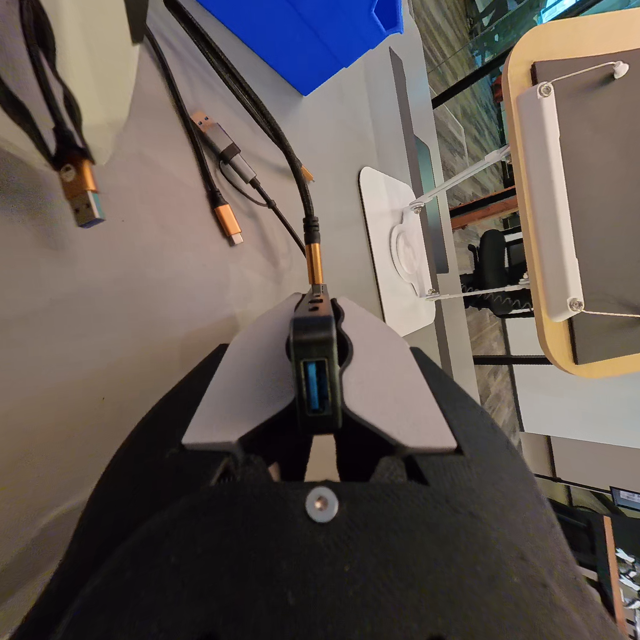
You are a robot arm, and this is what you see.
> what depth is the blue port at pixel (x=314, y=386) at
Around 6.0 cm
> Along the viewing direction, how far away is the spot at (x=473, y=461)?
Around 6.0 cm
> I want the one farther from the camera, the black hub at pixel (x=313, y=349) or the spot at (x=251, y=47).
The spot at (x=251, y=47)
> Give me the depth of the spot at (x=515, y=171).
Around 26.4 cm
> What's the camera depth reading for the USB-C plug at pixel (x=227, y=221)?
Around 19.0 cm
> Which of the spot at (x=291, y=407) and the orange collar at pixel (x=314, y=263) is at the greater distance from the camera?
The orange collar at pixel (x=314, y=263)
> dist the white plate at pixel (x=394, y=242) to the blue bin at pixel (x=304, y=38)?
Around 22.6 cm
